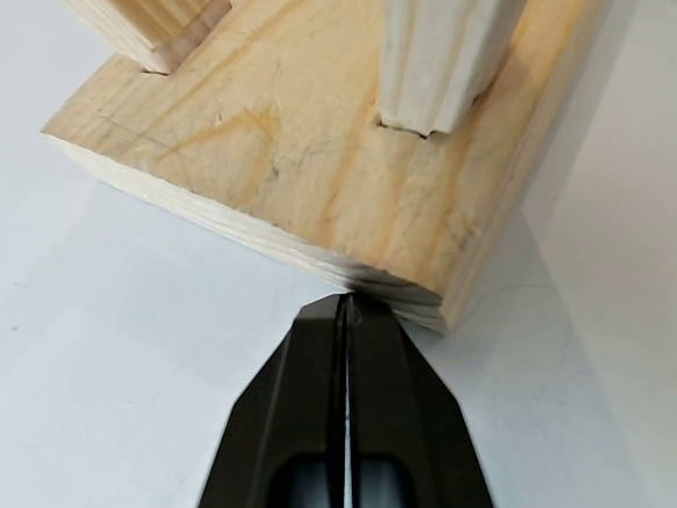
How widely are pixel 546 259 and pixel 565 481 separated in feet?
0.184

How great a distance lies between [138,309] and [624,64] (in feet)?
0.608

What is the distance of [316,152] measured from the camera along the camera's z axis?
0.291 ft

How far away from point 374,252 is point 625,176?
0.087m

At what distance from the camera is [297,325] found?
0.221ft

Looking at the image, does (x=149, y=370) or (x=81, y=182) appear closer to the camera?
(x=149, y=370)

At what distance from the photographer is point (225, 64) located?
0.377 ft

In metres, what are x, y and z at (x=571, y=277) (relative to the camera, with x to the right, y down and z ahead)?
(0.064, 0.007, 0.097)

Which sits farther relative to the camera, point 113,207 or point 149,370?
point 113,207

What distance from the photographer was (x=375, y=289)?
8.6cm

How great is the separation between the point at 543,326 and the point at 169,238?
0.120 meters

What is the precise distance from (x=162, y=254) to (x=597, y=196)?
0.457 ft

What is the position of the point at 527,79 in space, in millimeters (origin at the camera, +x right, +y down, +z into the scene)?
(47, -43, 90)

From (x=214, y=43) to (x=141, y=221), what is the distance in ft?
0.213

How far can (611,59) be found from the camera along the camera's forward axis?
0.128m

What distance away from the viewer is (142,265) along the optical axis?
0.398 feet

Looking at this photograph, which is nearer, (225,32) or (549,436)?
(549,436)

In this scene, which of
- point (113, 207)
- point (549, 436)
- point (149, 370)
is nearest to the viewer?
point (549, 436)

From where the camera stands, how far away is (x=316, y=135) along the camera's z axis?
0.092m

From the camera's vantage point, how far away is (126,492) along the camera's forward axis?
92 mm

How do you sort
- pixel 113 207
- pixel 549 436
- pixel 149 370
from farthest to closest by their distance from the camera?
pixel 113 207 > pixel 149 370 > pixel 549 436

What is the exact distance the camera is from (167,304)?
0.113 meters

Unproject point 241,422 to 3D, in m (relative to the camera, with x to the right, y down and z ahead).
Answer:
(-0.017, 0.029, 0.058)
